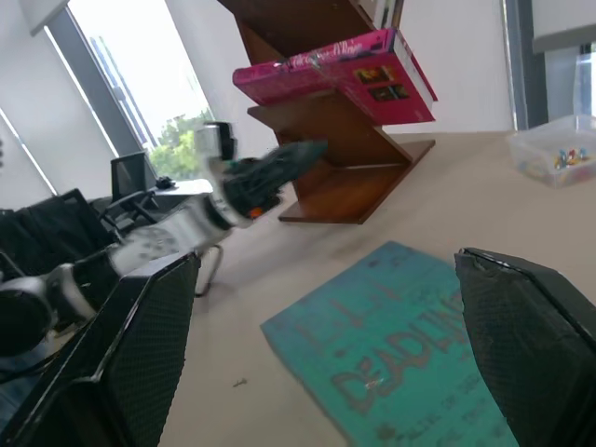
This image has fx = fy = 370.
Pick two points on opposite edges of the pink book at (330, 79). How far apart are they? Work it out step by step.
Physical size ~ 24.8 cm
Edge pixels: (237, 85), (424, 74)
Size in the image = sqrt((424 - 237)**2 + (85 - 74)**2) = 187 px
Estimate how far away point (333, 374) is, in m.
0.269
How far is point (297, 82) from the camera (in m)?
0.463
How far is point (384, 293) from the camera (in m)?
0.327
